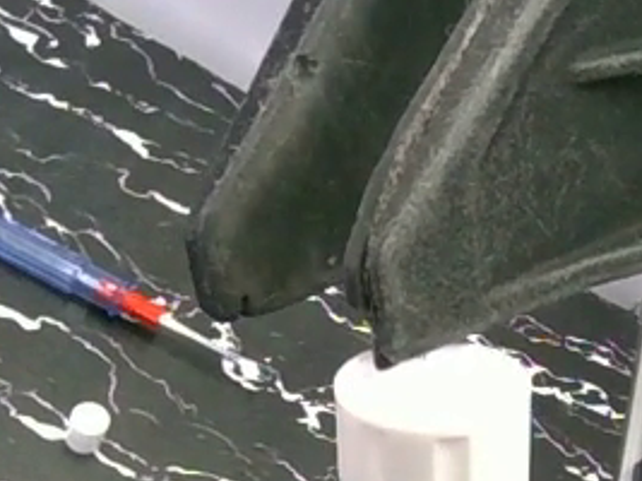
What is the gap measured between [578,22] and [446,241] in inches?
1.15

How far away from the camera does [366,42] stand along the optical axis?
132 mm

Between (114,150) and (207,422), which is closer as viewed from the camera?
(207,422)

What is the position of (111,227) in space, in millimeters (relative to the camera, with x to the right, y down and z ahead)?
(-130, -6, 690)

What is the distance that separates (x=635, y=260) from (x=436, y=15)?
43 millimetres

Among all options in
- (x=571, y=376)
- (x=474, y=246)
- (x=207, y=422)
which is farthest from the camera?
(x=571, y=376)

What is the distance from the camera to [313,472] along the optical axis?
61.8 cm

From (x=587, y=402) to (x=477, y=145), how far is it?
26.86 inches

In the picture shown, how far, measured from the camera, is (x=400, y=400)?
100 mm

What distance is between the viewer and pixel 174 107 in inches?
31.11

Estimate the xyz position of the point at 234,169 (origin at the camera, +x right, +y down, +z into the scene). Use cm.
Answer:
(-0.9, -0.8, 12.2)

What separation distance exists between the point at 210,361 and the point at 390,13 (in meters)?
0.527

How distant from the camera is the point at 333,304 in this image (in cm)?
71.5

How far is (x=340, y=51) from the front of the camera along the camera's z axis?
0.129 meters

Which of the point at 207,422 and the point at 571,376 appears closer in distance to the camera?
the point at 207,422

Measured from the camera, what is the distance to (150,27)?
842 millimetres

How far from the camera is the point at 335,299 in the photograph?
0.722 metres

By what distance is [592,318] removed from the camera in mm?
816

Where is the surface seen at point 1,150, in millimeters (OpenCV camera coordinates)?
(-199, -54, 700)

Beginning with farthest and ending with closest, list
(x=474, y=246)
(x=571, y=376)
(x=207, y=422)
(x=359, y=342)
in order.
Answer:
(x=571, y=376) → (x=359, y=342) → (x=207, y=422) → (x=474, y=246)

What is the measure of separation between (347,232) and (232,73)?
0.724 m

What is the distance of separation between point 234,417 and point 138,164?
0.204 m

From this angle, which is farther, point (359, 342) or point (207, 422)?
point (359, 342)
